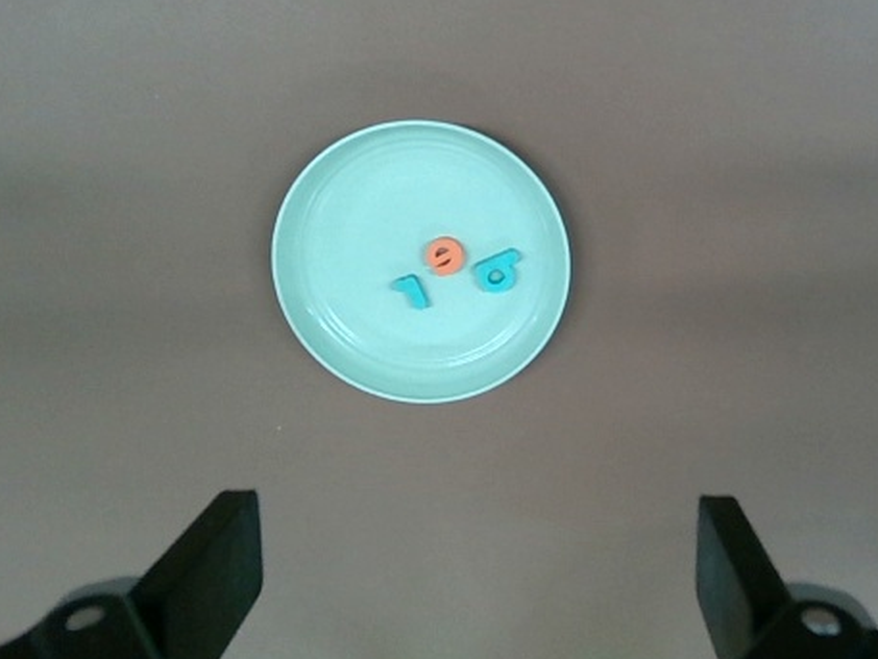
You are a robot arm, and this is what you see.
For the blue plate, the width is 19.8 cm.
